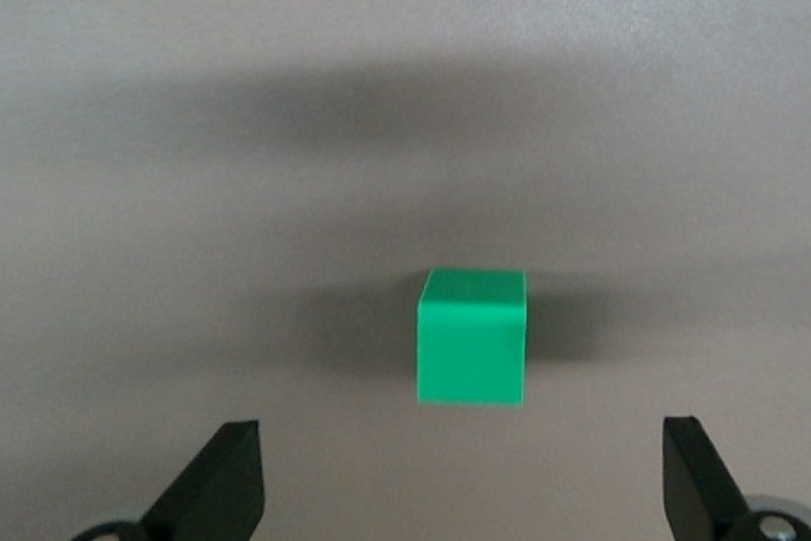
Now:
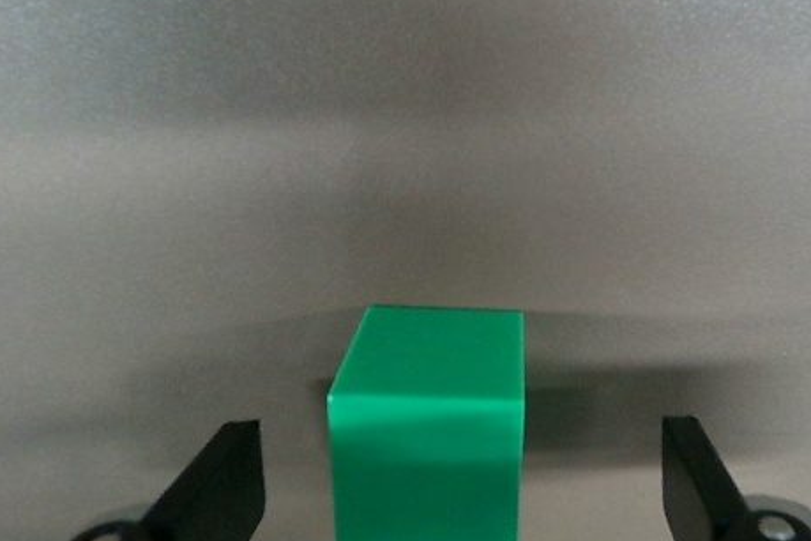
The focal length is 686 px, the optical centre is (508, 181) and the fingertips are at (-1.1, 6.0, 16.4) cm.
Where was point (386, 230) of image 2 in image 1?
[441, 221]
